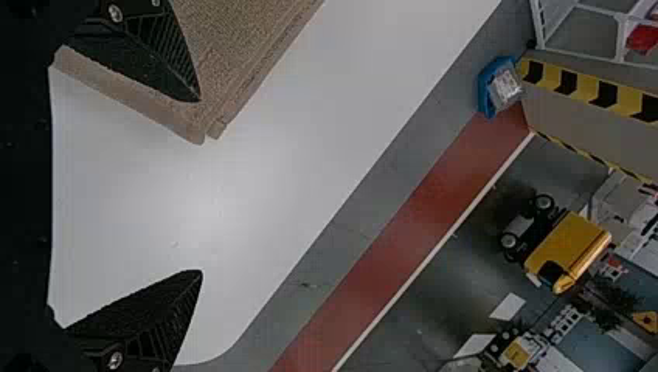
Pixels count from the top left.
Does point (534, 219) lie farther from the camera than point (621, 213)? Answer yes or no. No.
Is point (559, 185) farther from the camera than point (390, 149)? Answer yes or no. Yes.
What distance is point (41, 197) from the camera at? [metres] About 0.10 m.
